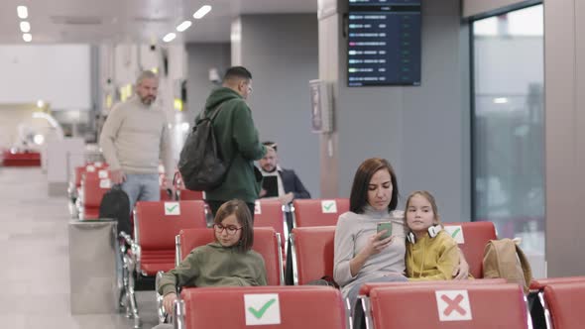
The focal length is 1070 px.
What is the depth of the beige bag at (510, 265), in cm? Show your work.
Edge pixels: (489, 240), (527, 293)
True span ≈ 34.3 cm
Apparent span = sqrt((527 - 489)^2 + (293 - 240)^2) = 65 px
Depth = focal length * true span / apparent span = 1070 * 34.3 / 65 = 564.6 cm
